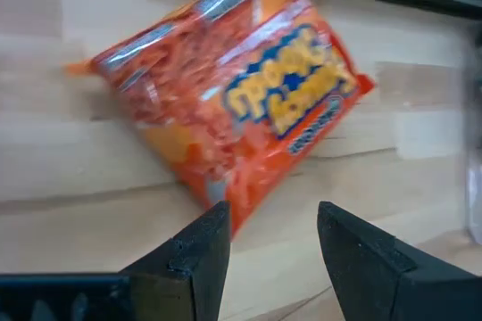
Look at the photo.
Input: The red Maruchan packet located at (x=237, y=81): lateral and vertical shift needed to align the TCP? (Unit: meters)
Output: 0.016 m to the left, 0.044 m up
Input: How much does the wrist need to advance for the fingertips to be even with the red Maruchan packet located at (x=237, y=81)? (Unit: meters)
Output: around 0.060 m
